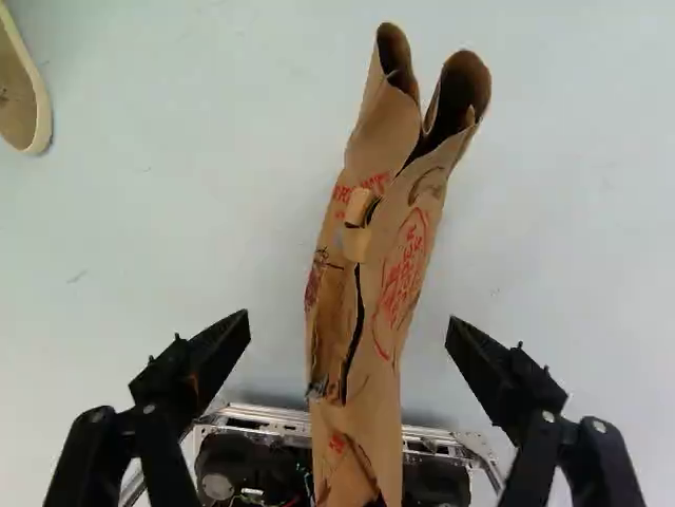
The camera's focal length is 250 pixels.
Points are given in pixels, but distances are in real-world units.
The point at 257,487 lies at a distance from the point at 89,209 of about sixty-two centimetres.
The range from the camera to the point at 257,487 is forty centimetres.
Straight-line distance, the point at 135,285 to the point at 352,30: sixty-four centimetres.
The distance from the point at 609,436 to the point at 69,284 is eighty-four centimetres.
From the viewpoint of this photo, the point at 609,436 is nine centimetres away.
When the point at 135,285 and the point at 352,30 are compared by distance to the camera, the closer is the point at 352,30.
